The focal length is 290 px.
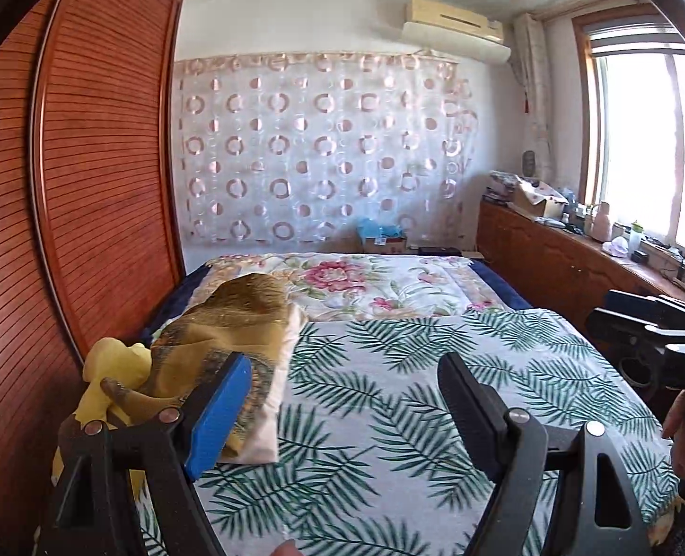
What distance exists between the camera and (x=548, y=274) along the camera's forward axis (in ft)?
4.70

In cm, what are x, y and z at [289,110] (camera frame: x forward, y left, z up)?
(173.6, 36.2, 114.0)

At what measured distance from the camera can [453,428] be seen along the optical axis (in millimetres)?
271

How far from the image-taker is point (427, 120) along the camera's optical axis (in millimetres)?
1841

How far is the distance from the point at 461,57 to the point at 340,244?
180.0cm

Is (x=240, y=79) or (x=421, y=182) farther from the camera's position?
(x=421, y=182)

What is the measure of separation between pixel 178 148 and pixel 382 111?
58.27 inches

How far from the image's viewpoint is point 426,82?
1.72 meters

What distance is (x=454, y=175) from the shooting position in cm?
201.3

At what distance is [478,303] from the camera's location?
42.44 inches

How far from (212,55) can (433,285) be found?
211.8 centimetres

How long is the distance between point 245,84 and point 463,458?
2197 millimetres

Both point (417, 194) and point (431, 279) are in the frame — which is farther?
point (417, 194)

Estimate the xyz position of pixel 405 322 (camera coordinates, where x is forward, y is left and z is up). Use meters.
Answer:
(0.462, -0.101, -0.072)

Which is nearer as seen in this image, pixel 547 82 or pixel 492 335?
pixel 492 335

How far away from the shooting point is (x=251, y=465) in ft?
0.75

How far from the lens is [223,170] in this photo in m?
1.84

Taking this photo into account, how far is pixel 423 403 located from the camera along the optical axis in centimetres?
30.6

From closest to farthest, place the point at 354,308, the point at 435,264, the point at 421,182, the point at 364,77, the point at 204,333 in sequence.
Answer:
the point at 204,333
the point at 354,308
the point at 435,264
the point at 364,77
the point at 421,182

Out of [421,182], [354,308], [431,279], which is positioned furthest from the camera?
[421,182]

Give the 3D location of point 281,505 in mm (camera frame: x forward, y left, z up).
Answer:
(192, 53, -196)

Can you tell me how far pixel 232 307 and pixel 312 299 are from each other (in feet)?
2.28

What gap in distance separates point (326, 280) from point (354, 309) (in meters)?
0.28
